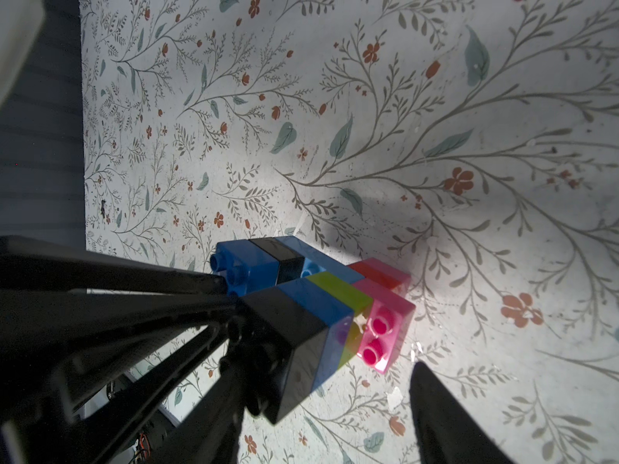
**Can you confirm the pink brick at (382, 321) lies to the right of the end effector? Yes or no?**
Yes

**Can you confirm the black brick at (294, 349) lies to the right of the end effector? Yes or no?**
No

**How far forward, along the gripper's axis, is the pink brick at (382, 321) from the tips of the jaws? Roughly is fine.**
Around 3 cm forward.

